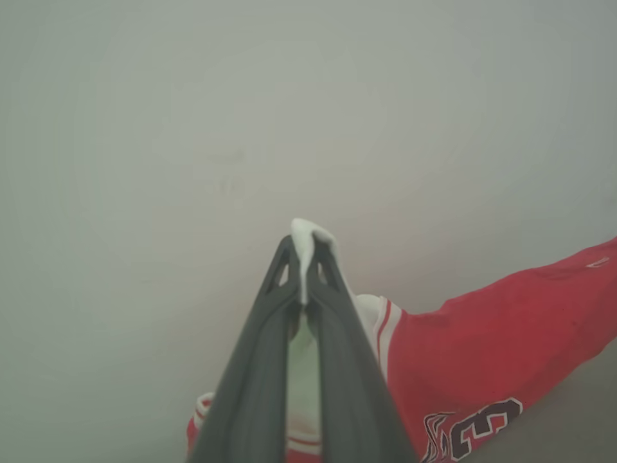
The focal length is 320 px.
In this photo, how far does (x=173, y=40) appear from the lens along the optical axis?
28.1cm

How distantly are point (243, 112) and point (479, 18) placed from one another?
328 mm

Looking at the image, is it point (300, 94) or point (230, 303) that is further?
point (230, 303)

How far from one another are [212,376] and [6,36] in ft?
1.36

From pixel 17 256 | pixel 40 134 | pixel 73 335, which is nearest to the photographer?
pixel 40 134

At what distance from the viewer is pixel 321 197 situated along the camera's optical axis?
1.209ft

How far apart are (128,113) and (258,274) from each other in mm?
216

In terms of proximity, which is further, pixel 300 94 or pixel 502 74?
pixel 502 74

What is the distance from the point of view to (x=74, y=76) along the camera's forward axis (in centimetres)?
27.2

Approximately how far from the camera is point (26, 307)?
333 millimetres

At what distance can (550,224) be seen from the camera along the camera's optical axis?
18.80 inches

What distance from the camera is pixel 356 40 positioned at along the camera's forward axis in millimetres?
318

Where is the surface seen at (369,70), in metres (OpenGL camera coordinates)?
(0.067, 0.175, -0.332)

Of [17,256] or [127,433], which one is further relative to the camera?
[127,433]

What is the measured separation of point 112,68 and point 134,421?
1.399ft

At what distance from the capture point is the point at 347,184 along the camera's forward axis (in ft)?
1.22

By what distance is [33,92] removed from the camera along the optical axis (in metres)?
0.27

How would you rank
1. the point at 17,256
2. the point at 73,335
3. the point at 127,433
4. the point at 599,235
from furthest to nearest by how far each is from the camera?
1. the point at 599,235
2. the point at 127,433
3. the point at 73,335
4. the point at 17,256

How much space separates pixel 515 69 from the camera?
0.40 meters

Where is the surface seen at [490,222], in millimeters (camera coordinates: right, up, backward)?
(262, 14, -444)

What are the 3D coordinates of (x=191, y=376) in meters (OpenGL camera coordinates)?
(-0.151, -0.188, -0.413)

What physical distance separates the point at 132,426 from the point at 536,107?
2.273 feet

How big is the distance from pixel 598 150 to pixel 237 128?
541 mm
